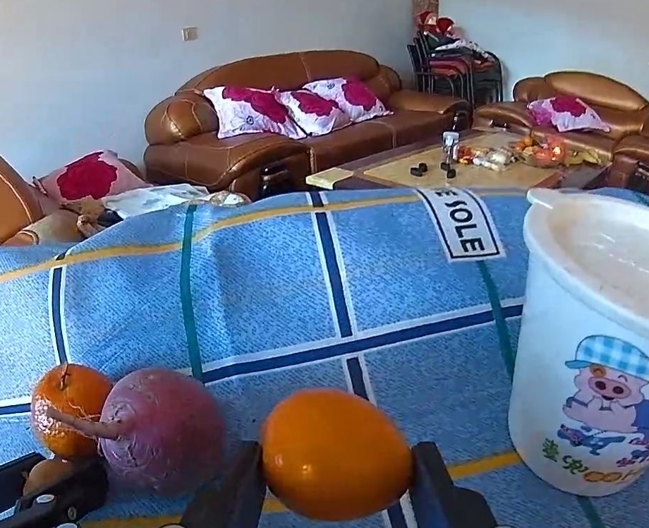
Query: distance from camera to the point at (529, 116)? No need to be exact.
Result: ~2.8 meters.
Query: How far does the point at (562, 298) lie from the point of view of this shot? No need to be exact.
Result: ~0.1 meters.
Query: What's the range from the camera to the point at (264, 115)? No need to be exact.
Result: ~2.2 meters.
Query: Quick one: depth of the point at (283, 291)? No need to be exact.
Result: ~0.2 meters.
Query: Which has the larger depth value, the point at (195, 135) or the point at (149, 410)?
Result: The point at (195, 135).
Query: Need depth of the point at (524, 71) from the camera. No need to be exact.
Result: ~3.3 meters.
